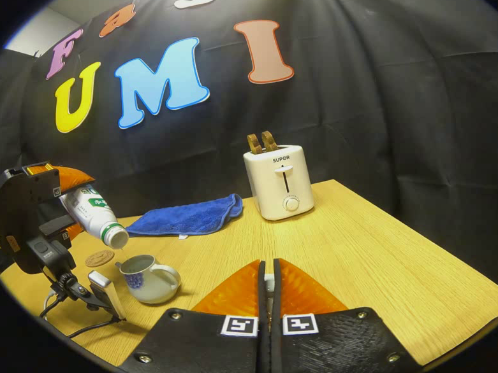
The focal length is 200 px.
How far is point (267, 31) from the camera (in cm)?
58.1
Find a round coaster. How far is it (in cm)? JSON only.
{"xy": [101, 256], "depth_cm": 34.2}
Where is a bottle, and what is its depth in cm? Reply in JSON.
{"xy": [90, 214], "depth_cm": 19.2}
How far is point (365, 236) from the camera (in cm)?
27.9
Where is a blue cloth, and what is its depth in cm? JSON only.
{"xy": [195, 218], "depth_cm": 46.7}
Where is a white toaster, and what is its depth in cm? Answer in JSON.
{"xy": [275, 167], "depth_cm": 40.6}
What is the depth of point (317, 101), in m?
0.646
